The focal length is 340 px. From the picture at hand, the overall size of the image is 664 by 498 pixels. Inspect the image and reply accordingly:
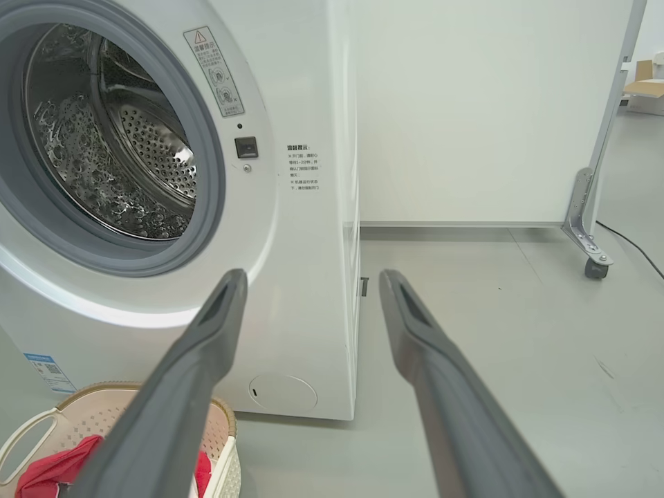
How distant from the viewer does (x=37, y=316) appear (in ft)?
1.580

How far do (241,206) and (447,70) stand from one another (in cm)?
66.6

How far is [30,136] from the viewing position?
418mm

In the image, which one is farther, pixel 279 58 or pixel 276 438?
pixel 276 438

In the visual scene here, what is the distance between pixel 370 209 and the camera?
102.0 cm

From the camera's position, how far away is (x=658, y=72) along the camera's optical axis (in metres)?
2.472

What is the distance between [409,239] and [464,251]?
162 mm

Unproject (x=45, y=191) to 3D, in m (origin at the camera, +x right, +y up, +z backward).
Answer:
(-0.407, 0.081, -0.439)

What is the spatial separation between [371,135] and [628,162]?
136.9cm

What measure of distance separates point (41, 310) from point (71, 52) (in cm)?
44.0

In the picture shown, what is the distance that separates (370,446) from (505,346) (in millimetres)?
355

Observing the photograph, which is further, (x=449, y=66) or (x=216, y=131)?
(x=449, y=66)

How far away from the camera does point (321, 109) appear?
0.992 ft

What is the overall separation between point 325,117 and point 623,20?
800 mm

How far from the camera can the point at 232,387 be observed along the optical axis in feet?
1.719

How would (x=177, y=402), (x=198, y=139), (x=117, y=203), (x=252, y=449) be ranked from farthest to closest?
(x=117, y=203), (x=252, y=449), (x=198, y=139), (x=177, y=402)

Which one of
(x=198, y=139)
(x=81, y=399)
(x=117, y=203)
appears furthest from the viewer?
(x=117, y=203)

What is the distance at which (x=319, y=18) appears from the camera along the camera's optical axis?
0.267 meters

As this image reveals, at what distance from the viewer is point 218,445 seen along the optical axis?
493 millimetres

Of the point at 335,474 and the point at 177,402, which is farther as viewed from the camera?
the point at 335,474

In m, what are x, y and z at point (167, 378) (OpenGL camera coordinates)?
(-0.033, -0.026, -0.065)

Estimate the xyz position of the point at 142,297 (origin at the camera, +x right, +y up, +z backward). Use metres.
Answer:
(-0.272, -0.070, -0.465)

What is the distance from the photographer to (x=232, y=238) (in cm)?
40.0
